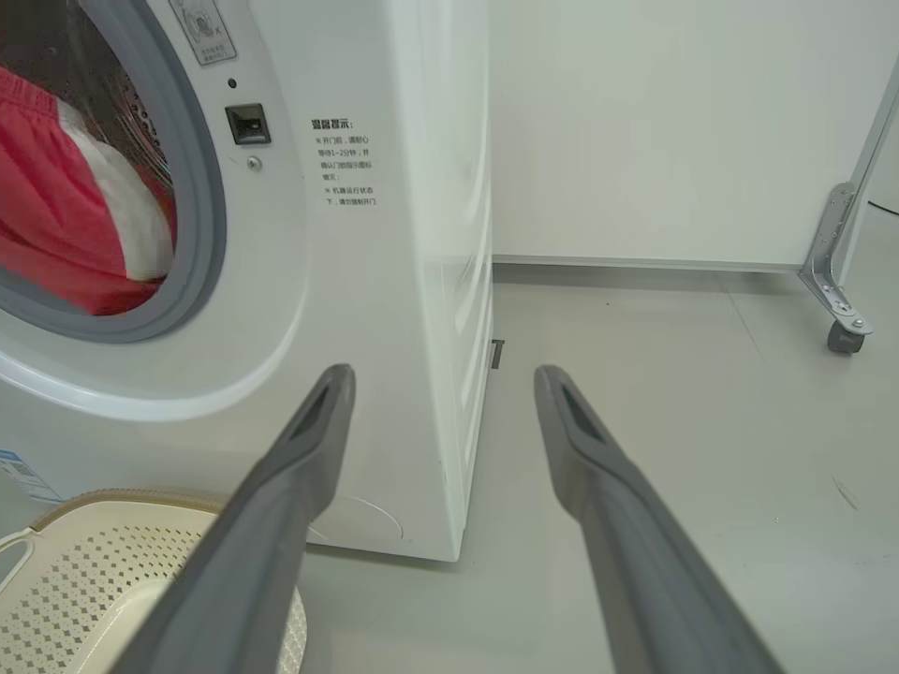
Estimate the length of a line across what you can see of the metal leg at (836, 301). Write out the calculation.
True size ≈ 23.0 cm
Edges: (825, 210), (842, 352)
Size in the image = √((842 − 825)² + (352 − 210)²) = 143 px
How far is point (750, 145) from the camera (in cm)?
67.4
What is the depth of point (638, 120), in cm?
68.3
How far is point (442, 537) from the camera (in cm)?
45.6
